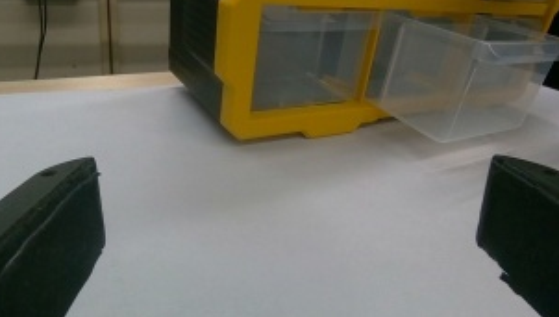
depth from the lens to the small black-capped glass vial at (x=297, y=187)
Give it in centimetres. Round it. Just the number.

not in the image

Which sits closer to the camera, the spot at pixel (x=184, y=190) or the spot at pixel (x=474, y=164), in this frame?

spot at pixel (x=184, y=190)

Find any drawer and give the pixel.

(x=469, y=71)

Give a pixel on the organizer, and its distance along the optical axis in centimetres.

(x=247, y=36), 27 cm

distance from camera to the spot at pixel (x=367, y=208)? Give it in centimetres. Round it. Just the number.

27

